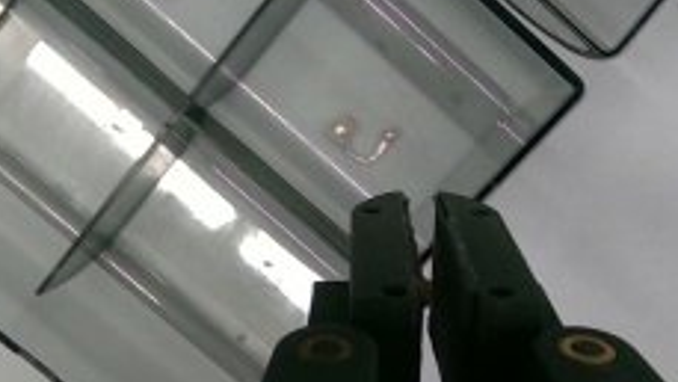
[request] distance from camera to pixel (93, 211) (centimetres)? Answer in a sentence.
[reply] As far as I can tell, pixel (93, 211) is 18.1cm from the camera.
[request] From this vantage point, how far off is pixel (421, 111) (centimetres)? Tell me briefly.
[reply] The z-distance from the camera to pixel (421, 111) is 16.8cm.
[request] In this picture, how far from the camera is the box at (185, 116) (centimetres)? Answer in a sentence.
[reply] From where the picture was taken, the box at (185, 116) is about 17.3cm away.
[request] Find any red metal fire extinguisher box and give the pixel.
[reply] No red metal fire extinguisher box in view, so I can't say.
